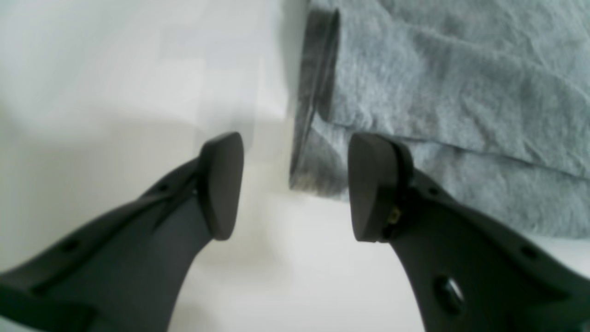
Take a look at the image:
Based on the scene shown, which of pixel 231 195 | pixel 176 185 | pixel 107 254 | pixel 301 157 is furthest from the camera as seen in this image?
pixel 301 157

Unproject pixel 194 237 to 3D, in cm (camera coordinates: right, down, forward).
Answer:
(-3.6, 2.3, 8.5)

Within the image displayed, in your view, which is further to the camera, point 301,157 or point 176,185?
point 301,157

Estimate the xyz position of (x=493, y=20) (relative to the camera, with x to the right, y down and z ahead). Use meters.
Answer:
(0.129, -0.098, 0.164)

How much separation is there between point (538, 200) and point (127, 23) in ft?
0.880

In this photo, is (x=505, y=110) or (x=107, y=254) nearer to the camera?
(x=107, y=254)

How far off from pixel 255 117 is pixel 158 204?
0.289ft

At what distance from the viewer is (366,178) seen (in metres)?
0.089

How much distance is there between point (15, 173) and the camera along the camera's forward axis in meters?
0.136

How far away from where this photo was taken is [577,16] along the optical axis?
6.83 inches

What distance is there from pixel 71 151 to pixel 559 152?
274mm

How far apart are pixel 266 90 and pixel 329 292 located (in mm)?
117

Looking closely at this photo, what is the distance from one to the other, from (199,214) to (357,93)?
0.312ft

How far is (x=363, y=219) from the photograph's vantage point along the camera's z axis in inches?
3.56

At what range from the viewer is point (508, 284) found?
2.02 inches

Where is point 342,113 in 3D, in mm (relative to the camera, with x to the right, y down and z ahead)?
(22, -28, 128)

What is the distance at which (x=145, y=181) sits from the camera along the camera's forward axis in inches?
5.36

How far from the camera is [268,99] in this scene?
14.9 cm

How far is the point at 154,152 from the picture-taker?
0.459 feet

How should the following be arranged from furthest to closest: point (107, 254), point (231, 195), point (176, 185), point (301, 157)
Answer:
point (301, 157)
point (231, 195)
point (176, 185)
point (107, 254)

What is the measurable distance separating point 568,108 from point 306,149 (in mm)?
156

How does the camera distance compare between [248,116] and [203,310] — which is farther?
[248,116]

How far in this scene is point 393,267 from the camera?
129 millimetres
